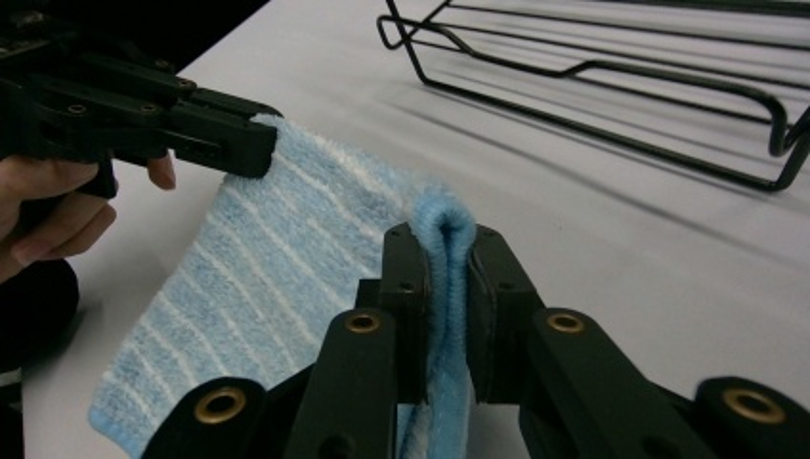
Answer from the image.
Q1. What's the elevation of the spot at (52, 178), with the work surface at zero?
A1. Approx. 0.096 m.

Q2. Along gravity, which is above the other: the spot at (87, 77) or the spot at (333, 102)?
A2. The spot at (87, 77).

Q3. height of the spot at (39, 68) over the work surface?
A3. Approx. 0.122 m.

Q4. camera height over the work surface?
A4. Approx. 0.153 m.

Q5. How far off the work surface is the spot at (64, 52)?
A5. Approx. 0.120 m.

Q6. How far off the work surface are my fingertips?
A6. Approx. 0.064 m.

